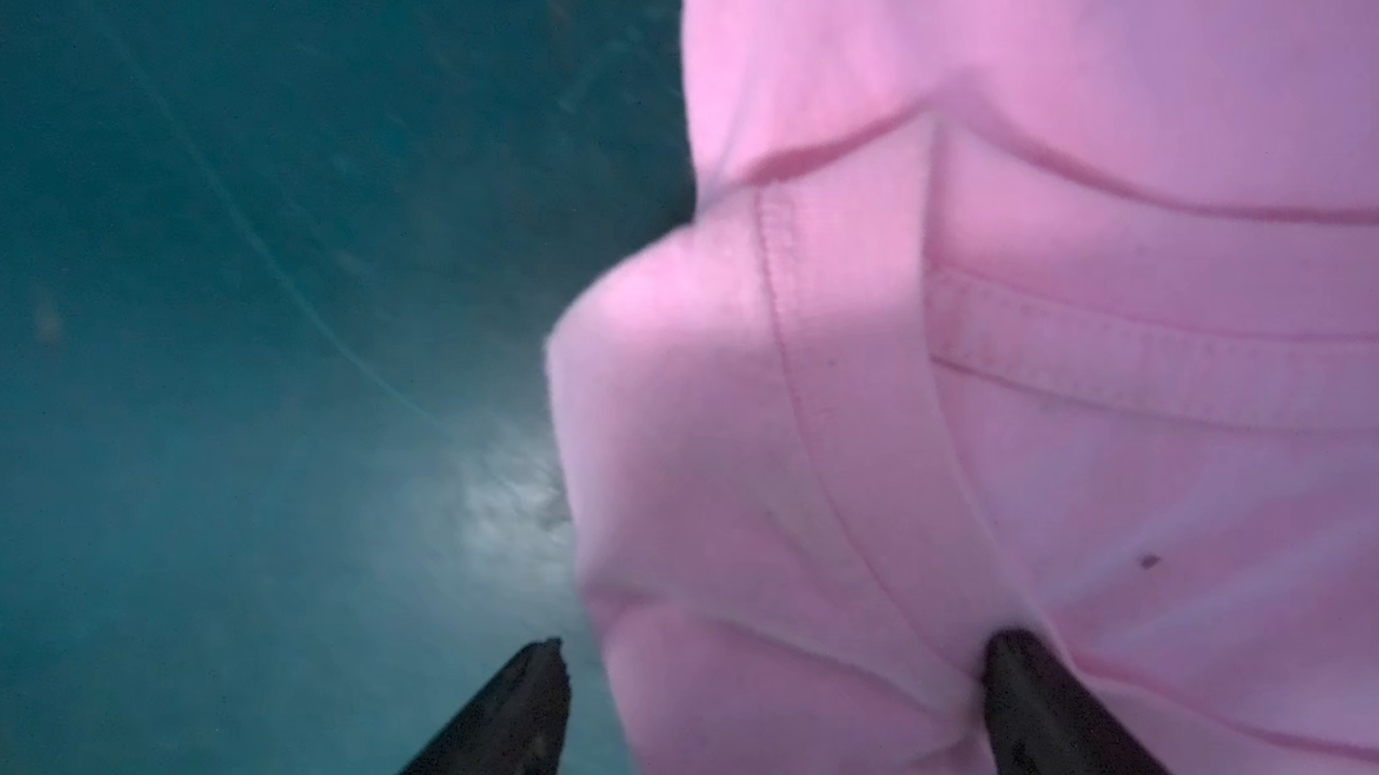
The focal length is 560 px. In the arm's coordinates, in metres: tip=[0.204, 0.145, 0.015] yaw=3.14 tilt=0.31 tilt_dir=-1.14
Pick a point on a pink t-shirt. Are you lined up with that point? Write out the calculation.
Pink t-shirt: at (1127, 280)
Where the gripper would land: (757, 693)
Gap right in the picture ~ 0.054 m
Gap up in the picture ~ 0.065 m
Picture right, in the arm's axes = (cos(yaw), sin(yaw)) = (cos(3.14), sin(3.14)) = (-1.000, 0.002)
Picture up, in the arm's axes = (-sin(yaw), cos(yaw)) = (-0.002, -1.000)
Move = gap right * picture right + gap up * picture up = 0.054 * (-1.000, 0.002) + 0.065 * (-0.002, -1.000) = (-0.054, -0.065) m
Target = tip + move = (0.204, 0.145) + (-0.054, -0.065) = (0.150, 0.080) m
Length of the move = sqrt((-0.054)**2 + (-0.065)**2) = 0.085 m
Lined up (within 0.02 m)? 0.085 >= 0.02, so no
